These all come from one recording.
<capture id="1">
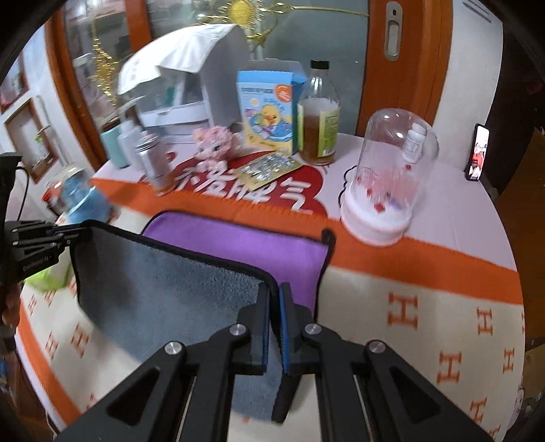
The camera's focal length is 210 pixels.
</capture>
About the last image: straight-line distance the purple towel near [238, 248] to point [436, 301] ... 287 mm.
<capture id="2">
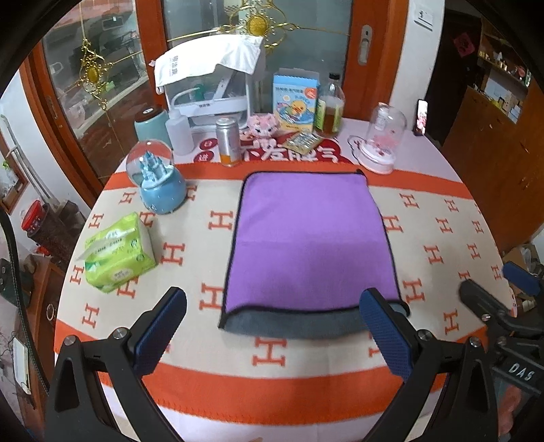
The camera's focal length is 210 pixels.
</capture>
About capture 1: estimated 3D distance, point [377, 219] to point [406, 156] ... 91 mm.
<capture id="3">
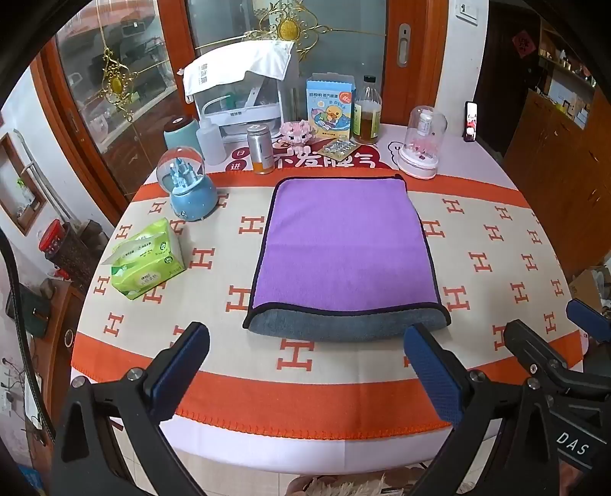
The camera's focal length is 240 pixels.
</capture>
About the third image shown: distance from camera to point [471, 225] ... 415 mm.
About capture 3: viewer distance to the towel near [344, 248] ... 391 mm.
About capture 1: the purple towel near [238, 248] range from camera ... 272 mm.
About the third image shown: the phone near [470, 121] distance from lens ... 590 mm.
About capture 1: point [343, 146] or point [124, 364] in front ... Point [124, 364].
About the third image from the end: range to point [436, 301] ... 210 mm.
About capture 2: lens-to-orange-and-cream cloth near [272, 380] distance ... 240 mm.
